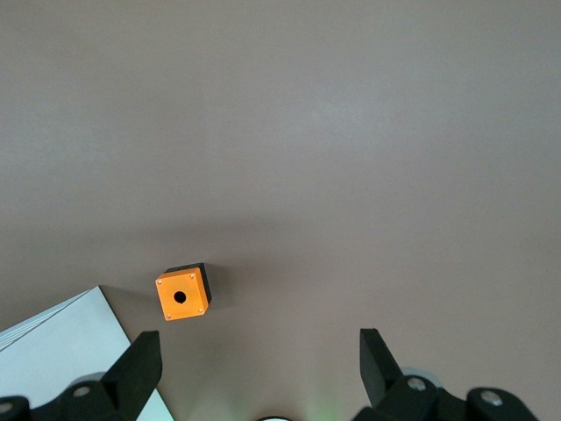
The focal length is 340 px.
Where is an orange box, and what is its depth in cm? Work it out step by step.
Pixel: (184, 291)
Edges: (159, 297), (208, 286)
Size in the image = sqrt((208 - 159)**2 + (297 - 286)**2) = 50 px
Real size ~ 8.6 cm
Depth = focal length * real size / size in the image = 340 * 8.6 / 50 = 58.5 cm
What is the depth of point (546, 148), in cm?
60.1
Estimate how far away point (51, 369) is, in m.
0.468
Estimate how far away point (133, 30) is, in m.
0.583
